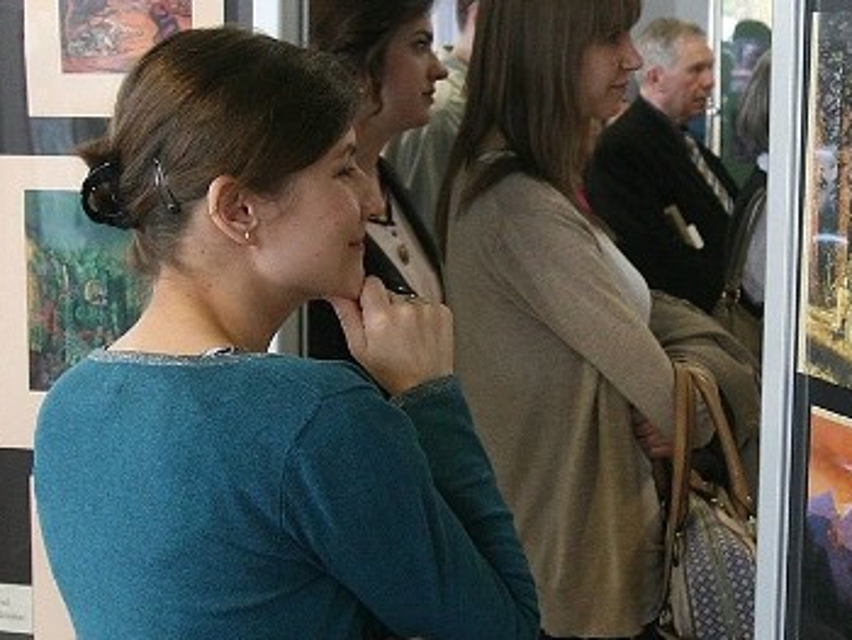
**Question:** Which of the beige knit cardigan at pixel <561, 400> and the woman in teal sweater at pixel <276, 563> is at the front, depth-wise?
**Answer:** The woman in teal sweater

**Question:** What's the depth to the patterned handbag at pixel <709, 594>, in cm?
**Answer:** About 234 cm

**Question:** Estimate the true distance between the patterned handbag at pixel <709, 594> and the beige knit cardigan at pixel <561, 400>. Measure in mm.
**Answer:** About 279 mm

